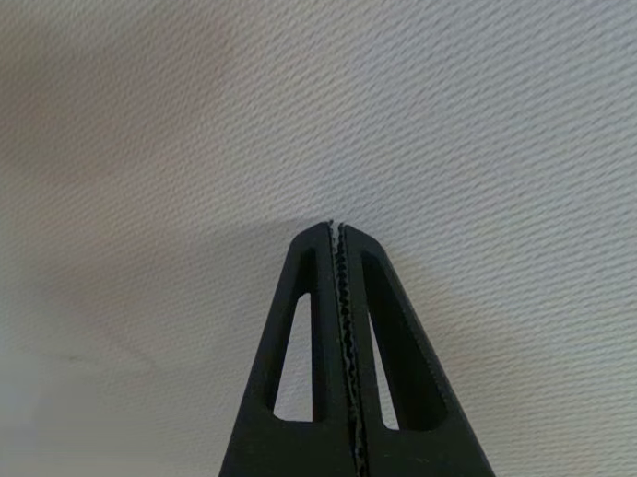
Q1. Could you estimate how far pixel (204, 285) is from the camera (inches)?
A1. 8.3

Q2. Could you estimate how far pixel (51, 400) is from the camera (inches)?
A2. 10.2

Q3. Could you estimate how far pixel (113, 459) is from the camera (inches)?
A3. 10.2

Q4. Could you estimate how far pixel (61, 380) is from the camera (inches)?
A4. 10.0

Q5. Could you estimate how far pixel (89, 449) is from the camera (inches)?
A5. 10.3

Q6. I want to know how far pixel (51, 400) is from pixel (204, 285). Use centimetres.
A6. 10.9

